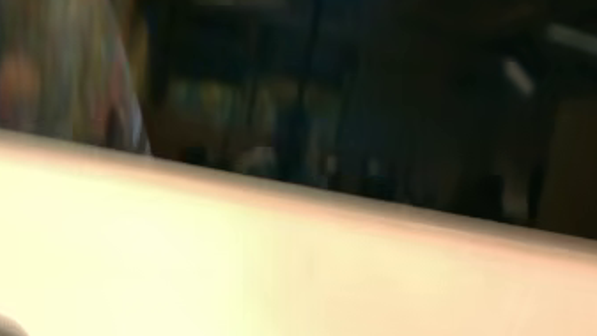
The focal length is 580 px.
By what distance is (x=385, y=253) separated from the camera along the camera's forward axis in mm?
686

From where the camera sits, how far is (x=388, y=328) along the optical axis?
689 mm

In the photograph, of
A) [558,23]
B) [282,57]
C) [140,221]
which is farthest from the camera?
[558,23]

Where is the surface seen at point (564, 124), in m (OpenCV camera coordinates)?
(0.371, -0.061, 0.788)

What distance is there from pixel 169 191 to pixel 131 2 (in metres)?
0.22

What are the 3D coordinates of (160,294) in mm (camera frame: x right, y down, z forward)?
(-154, 142, 644)

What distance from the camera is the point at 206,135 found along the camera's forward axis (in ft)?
2.27

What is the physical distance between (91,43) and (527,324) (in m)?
0.63

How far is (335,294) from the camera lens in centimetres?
67.7

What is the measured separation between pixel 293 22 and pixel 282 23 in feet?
0.04

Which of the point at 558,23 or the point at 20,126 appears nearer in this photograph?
the point at 20,126

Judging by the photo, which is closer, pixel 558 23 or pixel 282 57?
pixel 282 57

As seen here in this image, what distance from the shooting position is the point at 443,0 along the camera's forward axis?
2.463ft

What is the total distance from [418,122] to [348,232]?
0.587ft

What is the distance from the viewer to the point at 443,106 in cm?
75.1

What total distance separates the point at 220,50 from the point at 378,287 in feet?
1.11

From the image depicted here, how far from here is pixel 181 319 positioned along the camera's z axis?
648 millimetres

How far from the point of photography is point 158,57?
68.2 cm

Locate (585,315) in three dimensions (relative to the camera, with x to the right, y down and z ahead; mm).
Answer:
(385, 198, 736)

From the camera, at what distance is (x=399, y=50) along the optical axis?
739 mm

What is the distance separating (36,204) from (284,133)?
286mm

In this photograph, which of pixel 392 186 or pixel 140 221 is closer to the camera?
pixel 140 221

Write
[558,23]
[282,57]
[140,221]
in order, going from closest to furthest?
[140,221]
[282,57]
[558,23]
